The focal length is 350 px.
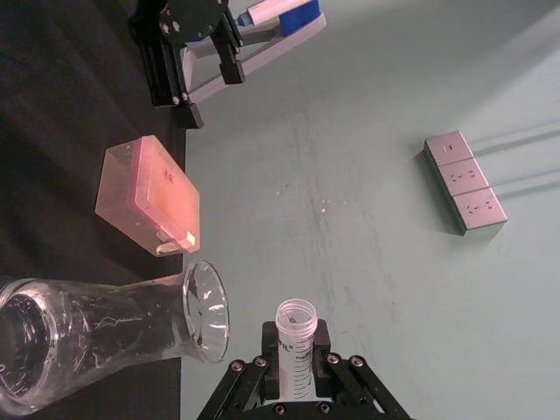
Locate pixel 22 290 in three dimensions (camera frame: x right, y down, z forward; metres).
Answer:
(-0.109, 0.034, 0.144)

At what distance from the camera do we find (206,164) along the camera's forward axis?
1.01m

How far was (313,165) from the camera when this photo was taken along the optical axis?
0.92 metres

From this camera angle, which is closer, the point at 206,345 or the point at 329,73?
the point at 206,345

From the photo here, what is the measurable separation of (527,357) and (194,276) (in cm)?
72.0

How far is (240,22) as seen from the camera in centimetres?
48.7

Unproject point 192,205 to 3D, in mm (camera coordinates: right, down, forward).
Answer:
(-102, -7, 410)

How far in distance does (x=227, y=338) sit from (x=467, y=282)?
2.258 ft

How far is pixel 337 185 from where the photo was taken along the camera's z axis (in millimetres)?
879

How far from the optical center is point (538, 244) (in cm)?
70.6

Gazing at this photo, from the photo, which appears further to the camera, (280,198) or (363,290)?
(280,198)

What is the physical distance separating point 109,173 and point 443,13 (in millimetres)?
1176

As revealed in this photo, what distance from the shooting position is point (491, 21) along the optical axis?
1022 mm

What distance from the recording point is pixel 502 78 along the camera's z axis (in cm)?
91.7

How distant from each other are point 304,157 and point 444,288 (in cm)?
47.3

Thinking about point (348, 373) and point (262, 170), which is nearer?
point (348, 373)

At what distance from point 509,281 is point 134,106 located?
746 millimetres

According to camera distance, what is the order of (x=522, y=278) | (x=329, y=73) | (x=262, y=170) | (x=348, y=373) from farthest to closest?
1. (x=329, y=73)
2. (x=262, y=170)
3. (x=522, y=278)
4. (x=348, y=373)

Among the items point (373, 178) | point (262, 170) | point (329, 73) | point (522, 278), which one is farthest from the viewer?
point (329, 73)

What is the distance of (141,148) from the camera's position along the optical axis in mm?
339

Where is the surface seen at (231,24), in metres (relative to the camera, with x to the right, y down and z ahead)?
(-0.038, -0.150, 0.275)

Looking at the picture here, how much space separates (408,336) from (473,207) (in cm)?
30.8

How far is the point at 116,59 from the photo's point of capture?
1.367ft
